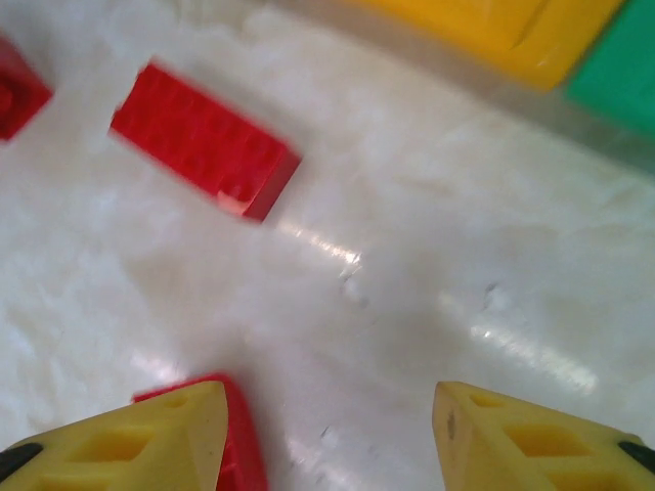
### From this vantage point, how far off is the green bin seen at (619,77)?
10.2cm

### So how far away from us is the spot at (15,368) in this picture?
17.0cm

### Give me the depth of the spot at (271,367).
15.2cm

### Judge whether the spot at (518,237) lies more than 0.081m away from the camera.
Yes

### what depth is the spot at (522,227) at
14.0cm

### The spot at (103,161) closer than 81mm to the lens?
No

